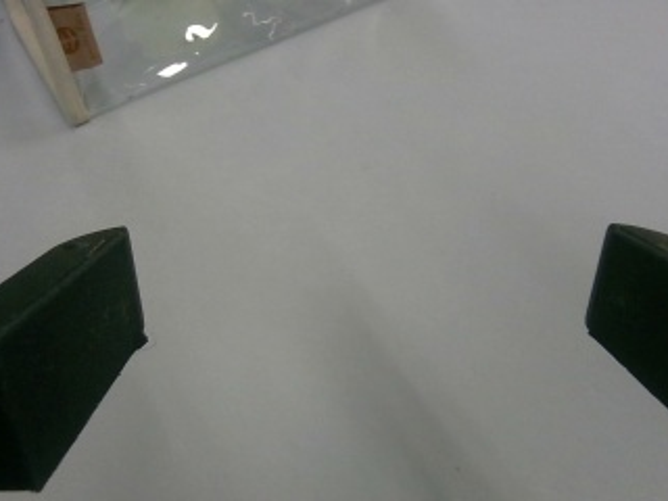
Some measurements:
Which is more close to camera, the surface at 539,403 or the surface at 324,113?
the surface at 539,403

how far away is the surface at 504,21 from the camera in this shot
[cm] No need to be exact. Don't use digits.
twenty-nine centimetres

How far does the surface at 335,207 lie from the point of view of this shot? [cm] No need to be exact. Don't use digits.
twenty-one centimetres

Need the closer of the surface at 88,293 and the surface at 428,335 to the camera.
the surface at 88,293

Let me know the depth of the surface at 537,362. [cm] No need to be exact. Don't use digits.
seventeen centimetres

Please give distance of the surface at 428,335 from the surface at 88,293. [cm] No need to be exact. Don't use digits.
fourteen centimetres

